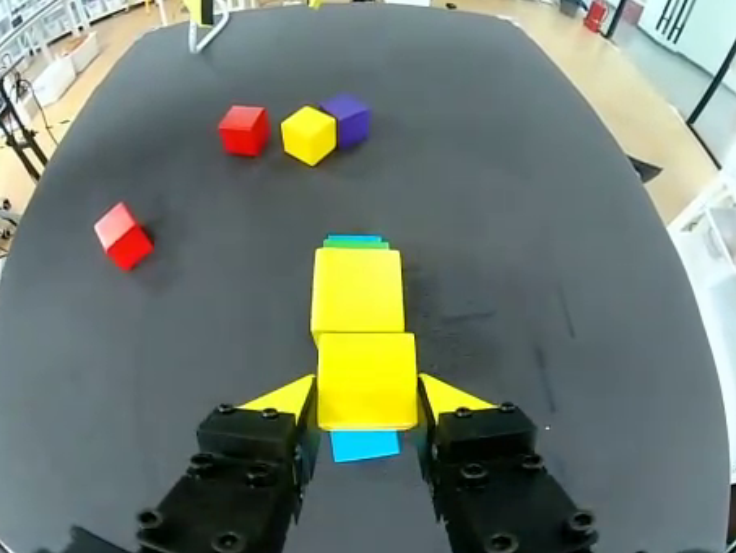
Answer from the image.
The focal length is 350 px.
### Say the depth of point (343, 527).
Its depth is about 147 mm.

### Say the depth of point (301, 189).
Its depth is about 244 mm.

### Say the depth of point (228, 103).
Its depth is about 291 mm.

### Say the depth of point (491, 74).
Its depth is about 345 mm.

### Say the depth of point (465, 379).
Its depth is about 189 mm.

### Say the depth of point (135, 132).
Its depth is about 271 mm.

